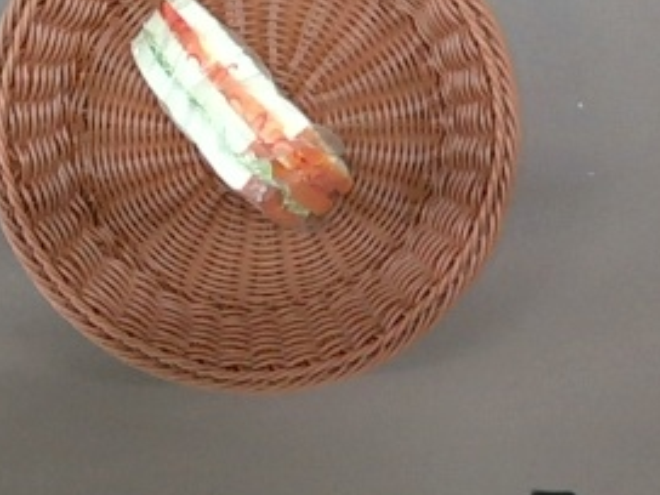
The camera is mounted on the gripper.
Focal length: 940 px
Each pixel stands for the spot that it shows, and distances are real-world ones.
Q1. Estimate the distance that separates the point at (214,151) and the point at (76,190). Answer in a sentence.
A1. Measured in 3D, the distance from the point at (214,151) to the point at (76,190) is 141 mm.

Q2. From the camera's point of view, is the point at (280,175) or the point at (469,137) farther away? Answer in a sentence.
A2. Between the point at (469,137) and the point at (280,175), the greater distance from the camera belongs to the point at (469,137).

Q3. Locate the sandwich with one point.
A3. (239,103)

